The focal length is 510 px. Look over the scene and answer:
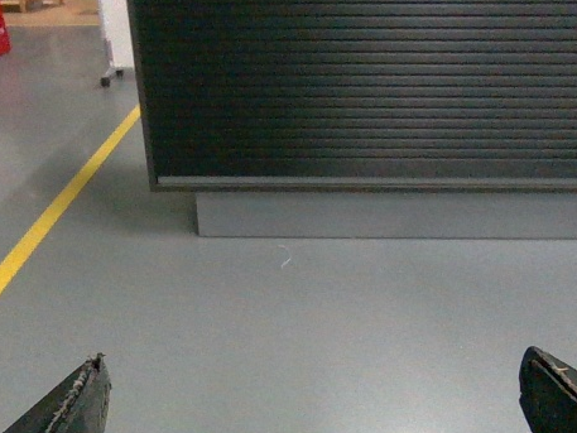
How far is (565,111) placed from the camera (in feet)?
3.747

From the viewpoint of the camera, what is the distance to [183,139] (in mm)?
1146

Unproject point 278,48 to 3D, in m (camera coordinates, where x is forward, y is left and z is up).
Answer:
(1.071, 0.022, 0.343)

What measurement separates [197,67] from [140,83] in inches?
5.12

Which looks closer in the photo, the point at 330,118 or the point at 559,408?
the point at 559,408

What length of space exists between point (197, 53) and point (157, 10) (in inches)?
4.38

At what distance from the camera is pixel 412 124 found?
44.88 inches

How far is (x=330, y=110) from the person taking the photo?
112.4 cm

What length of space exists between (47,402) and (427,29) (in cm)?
110.9

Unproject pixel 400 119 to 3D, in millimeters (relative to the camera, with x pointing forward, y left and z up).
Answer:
(1135, -242, 210)

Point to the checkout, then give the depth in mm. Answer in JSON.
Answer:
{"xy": [394, 62], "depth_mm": 1086}

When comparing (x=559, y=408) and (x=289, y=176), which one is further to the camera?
(x=289, y=176)

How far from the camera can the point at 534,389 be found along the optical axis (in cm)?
9.5

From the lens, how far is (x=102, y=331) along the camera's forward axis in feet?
3.168

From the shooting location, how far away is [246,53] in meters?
1.072

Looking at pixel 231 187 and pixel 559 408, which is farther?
pixel 231 187

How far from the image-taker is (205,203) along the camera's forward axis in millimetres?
1259

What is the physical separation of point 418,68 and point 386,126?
0.132 metres
